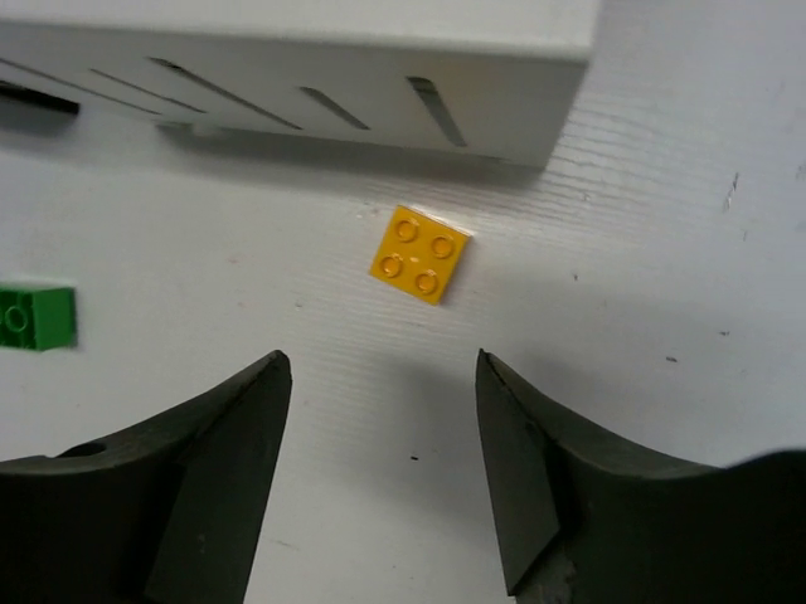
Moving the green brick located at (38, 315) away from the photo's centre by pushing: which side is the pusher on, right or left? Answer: Right
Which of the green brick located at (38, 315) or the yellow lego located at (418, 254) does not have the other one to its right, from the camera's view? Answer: The yellow lego
